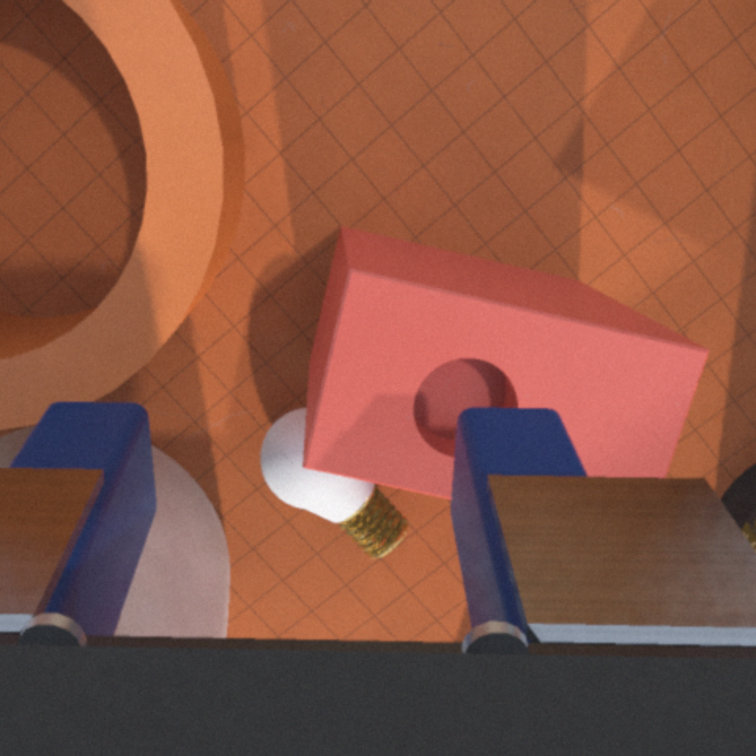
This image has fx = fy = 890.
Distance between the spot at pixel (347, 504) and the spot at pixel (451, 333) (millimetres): 80 millimetres
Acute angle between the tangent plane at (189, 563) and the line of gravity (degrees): 3°
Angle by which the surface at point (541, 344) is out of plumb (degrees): 90°
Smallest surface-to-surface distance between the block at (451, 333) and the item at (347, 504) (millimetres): 9 millimetres
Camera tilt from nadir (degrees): 15°
